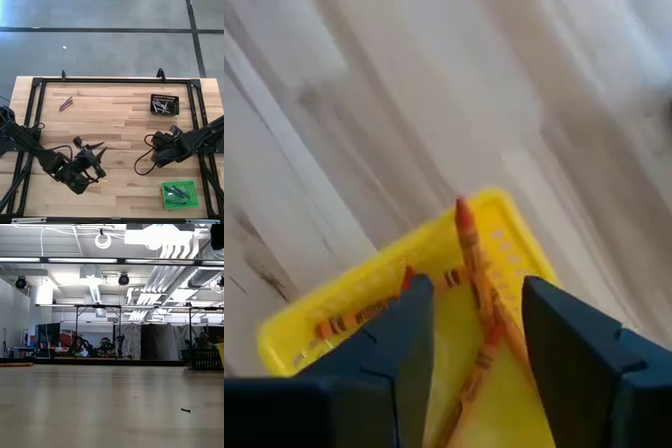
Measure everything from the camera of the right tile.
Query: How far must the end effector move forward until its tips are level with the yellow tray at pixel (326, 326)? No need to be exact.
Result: I'd say 7 centimeters.
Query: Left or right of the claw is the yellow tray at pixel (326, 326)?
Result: That's left.
